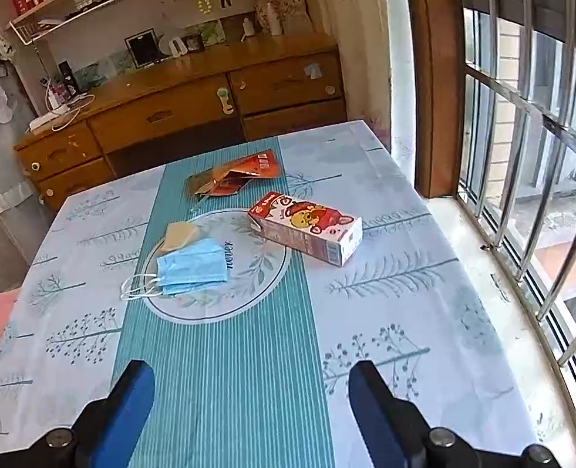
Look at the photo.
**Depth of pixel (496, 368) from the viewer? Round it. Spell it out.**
twenty-nine centimetres

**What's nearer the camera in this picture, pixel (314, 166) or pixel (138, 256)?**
pixel (138, 256)

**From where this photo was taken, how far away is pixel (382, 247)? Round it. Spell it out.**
forty-four centimetres

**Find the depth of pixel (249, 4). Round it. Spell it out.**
one hundred twenty-seven centimetres

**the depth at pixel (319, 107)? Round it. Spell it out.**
one hundred twelve centimetres

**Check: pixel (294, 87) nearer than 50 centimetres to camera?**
no

